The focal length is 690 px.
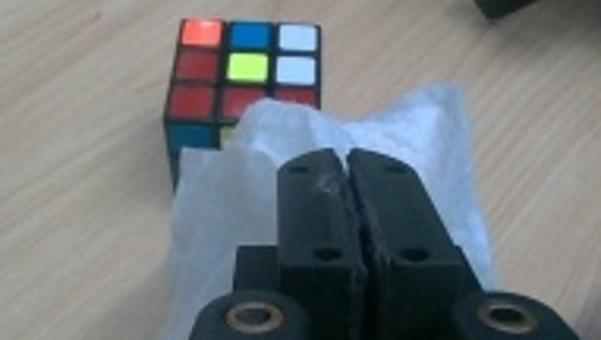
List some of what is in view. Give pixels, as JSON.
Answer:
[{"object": "sheet", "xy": [240, 199]}, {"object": "cube", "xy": [243, 96]}]

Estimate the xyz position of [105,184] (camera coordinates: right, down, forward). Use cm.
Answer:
(-8.4, 0.6, 29.1)

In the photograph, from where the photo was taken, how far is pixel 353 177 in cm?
10.8

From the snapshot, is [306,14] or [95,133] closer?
[95,133]

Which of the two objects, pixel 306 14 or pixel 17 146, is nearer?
pixel 17 146

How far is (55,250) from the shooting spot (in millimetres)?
269

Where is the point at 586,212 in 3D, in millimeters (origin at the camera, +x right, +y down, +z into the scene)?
(122, 18, 295)

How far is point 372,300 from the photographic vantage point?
83mm

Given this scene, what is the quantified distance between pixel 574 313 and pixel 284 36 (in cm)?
15.4

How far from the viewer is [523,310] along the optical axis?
0.074m

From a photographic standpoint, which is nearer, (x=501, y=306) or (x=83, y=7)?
(x=501, y=306)

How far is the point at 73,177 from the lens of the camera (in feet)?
0.956

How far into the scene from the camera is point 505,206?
0.964 feet

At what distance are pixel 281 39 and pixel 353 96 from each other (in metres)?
0.073

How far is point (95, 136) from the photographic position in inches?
12.05

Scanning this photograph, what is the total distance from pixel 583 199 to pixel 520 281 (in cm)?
5.4

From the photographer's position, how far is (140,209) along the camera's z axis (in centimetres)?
28.3

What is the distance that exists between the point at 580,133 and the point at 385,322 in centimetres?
27.3
